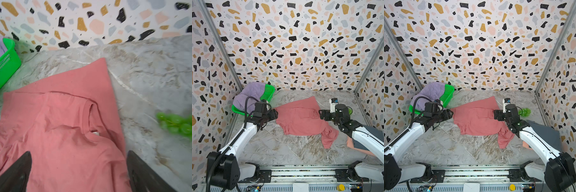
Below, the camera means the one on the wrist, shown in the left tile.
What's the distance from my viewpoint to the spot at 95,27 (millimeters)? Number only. 429
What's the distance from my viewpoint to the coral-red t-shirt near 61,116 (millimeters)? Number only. 328
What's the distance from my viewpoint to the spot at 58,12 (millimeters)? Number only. 390
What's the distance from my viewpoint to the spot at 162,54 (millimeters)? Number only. 387
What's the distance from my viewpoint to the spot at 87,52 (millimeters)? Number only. 450
